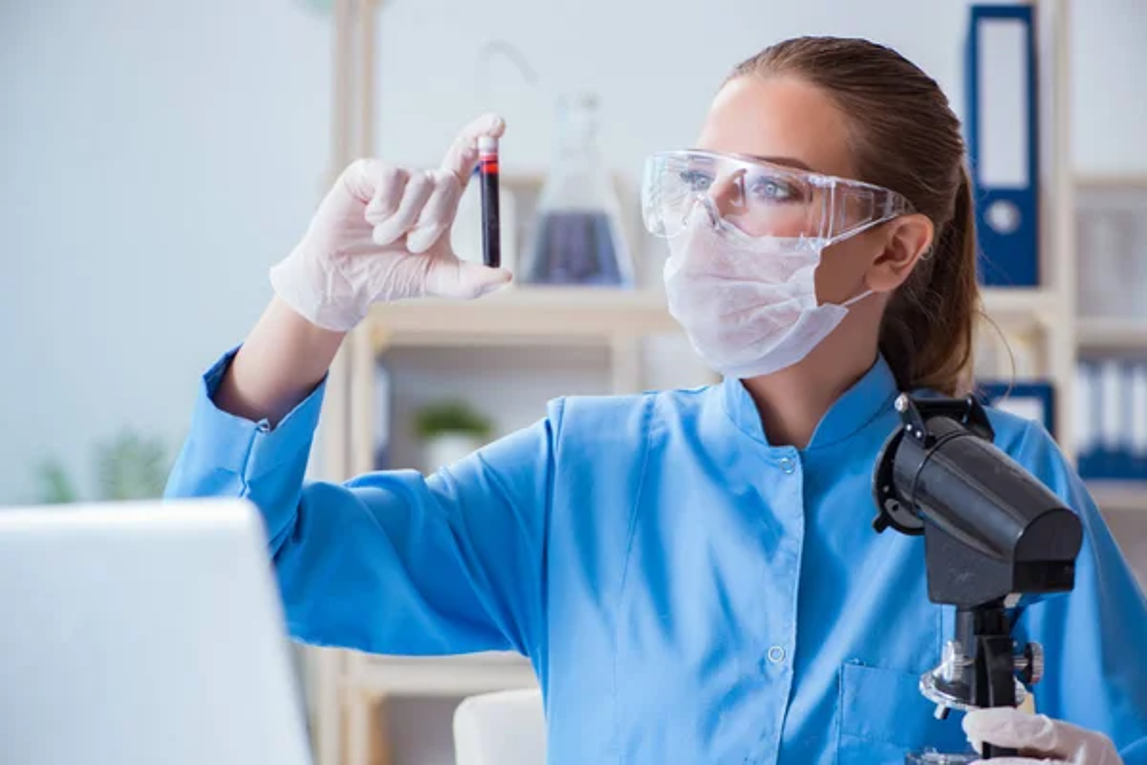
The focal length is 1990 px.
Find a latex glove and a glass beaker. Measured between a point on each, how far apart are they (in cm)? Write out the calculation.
Latex glove: at (387, 240), depth ~ 121.2 cm
Glass beaker: at (578, 209), depth ~ 211.9 cm
Gap in the image plane ~ 15.4 cm
Depth gap = 211.9 - 121.2 = 90.7 cm
Distance = sqrt(gap in the image plane**2 + depth gap**2) = sqrt(15.4**2 + 90.7**2) = 92.0 cm
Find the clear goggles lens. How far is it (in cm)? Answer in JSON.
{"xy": [759, 197], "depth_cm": 127.2}
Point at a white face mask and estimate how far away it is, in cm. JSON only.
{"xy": [748, 297], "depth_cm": 129.2}
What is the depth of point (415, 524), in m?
1.262
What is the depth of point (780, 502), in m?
1.277
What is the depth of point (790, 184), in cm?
126.9
